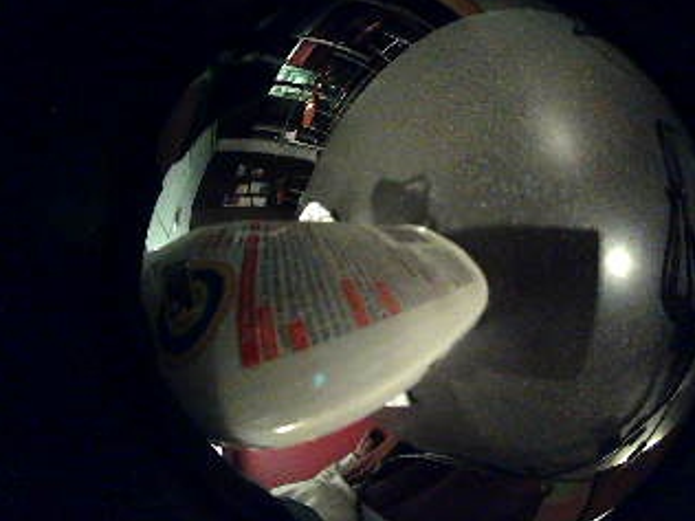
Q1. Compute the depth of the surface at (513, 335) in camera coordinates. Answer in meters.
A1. 0.071 m

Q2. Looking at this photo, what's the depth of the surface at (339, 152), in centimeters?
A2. 32.6 cm

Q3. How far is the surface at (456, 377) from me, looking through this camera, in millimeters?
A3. 109 mm

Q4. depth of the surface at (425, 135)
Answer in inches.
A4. 5.4 in

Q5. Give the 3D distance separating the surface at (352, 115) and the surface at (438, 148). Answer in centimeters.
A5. 27.4 cm

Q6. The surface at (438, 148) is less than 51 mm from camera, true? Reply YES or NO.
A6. NO

